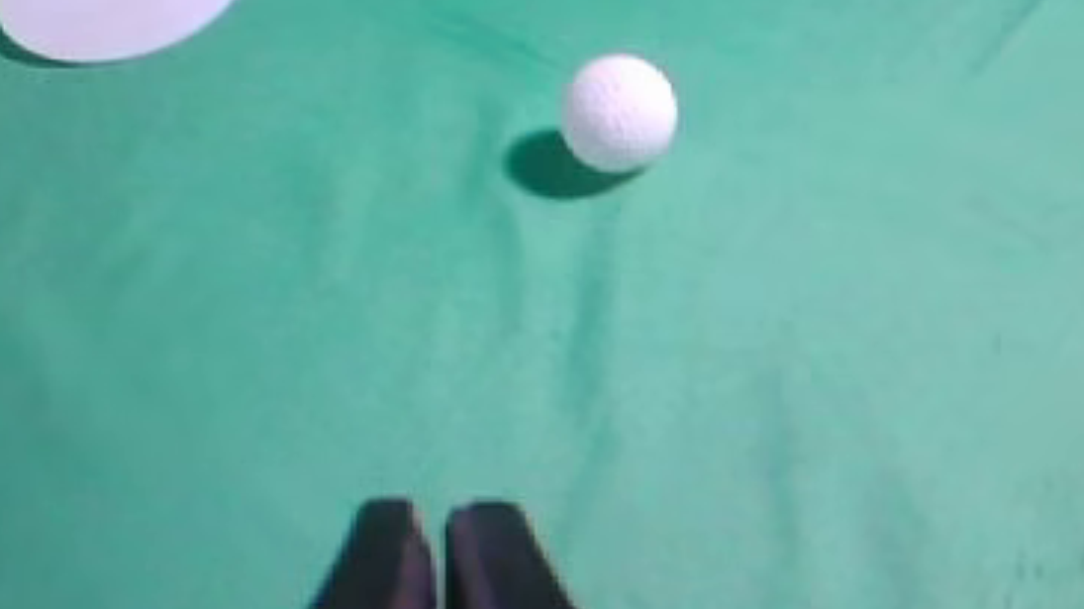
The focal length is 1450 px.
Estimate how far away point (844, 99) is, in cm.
52.5
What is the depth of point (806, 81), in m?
0.537
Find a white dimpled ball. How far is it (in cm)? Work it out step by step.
Location: (619, 105)
Opposite edges: (619, 54), (619, 170)
Size in the image = 170 − 54 = 116 px
Actual size ≈ 4.0 cm
Distance = focal length × actual size ÷ size in the image = 1450 × 4.0 ÷ 116 = 50.0 cm
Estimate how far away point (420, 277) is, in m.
0.503
